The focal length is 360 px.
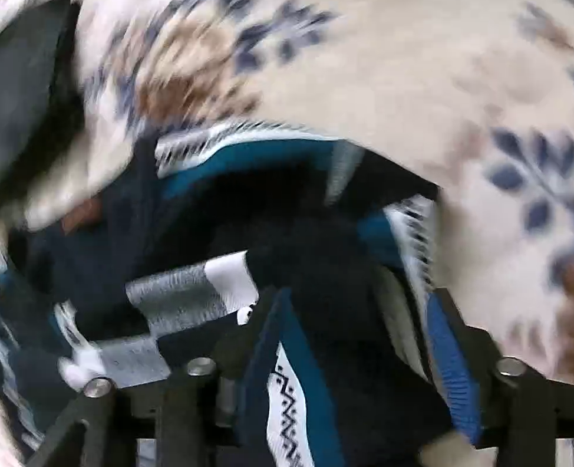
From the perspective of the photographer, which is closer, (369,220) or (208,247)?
(369,220)

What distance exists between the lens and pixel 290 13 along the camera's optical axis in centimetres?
23.7

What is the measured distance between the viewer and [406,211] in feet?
0.55

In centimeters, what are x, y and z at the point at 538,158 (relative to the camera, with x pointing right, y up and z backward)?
(15.2, 4.5, -18.1)

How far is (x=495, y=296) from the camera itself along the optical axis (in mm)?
184

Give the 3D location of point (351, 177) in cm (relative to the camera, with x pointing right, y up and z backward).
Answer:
(3.4, 2.9, -18.8)

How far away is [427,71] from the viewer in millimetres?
205

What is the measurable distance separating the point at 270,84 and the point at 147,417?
21.9 cm

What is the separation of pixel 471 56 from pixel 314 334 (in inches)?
7.81

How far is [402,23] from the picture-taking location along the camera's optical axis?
212mm

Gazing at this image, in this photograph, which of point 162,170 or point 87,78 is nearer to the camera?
point 162,170

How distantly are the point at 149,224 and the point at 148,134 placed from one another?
0.247 feet

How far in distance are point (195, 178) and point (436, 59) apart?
0.572ft

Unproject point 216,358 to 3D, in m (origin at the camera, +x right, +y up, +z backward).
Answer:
(-0.018, -0.031, -0.086)

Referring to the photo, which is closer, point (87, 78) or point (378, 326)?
point (378, 326)

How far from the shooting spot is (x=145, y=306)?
0.766 ft

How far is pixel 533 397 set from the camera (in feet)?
0.19

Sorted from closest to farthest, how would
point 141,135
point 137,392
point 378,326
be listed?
point 137,392, point 378,326, point 141,135

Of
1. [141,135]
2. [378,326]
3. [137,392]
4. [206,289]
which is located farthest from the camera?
[141,135]

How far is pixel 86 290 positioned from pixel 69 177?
0.400 ft

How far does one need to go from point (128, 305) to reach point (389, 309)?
178mm

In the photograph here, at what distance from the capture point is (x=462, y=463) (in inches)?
7.02

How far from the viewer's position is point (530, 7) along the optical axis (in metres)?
0.18
